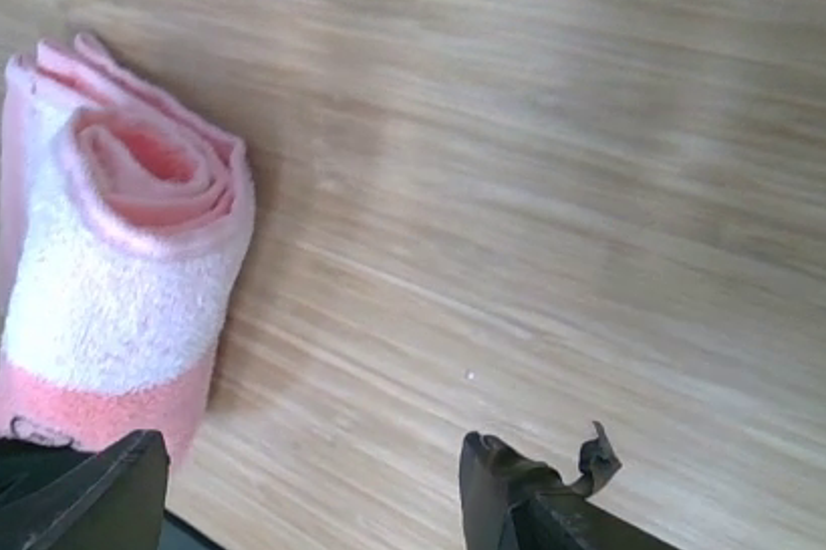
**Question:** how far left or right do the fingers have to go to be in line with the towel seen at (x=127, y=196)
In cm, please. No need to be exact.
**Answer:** left by 5cm

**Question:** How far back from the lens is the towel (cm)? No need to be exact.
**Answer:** approx. 20cm

